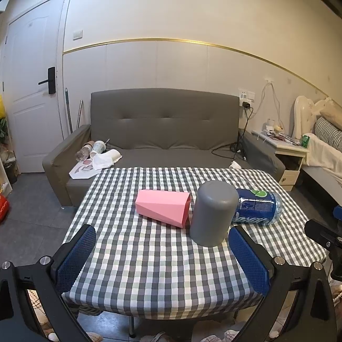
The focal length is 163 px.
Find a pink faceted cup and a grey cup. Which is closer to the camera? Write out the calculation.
Pink faceted cup: pixel (164, 208), depth ~ 28.2 cm
Grey cup: pixel (214, 213), depth ~ 22.3 cm
Compare the depths: 22.3 < 28.2
Answer: grey cup
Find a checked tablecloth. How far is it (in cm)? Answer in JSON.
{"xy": [168, 263], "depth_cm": 23.4}
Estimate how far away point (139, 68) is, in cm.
100.7
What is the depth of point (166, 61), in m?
0.99
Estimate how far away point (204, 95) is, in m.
1.06
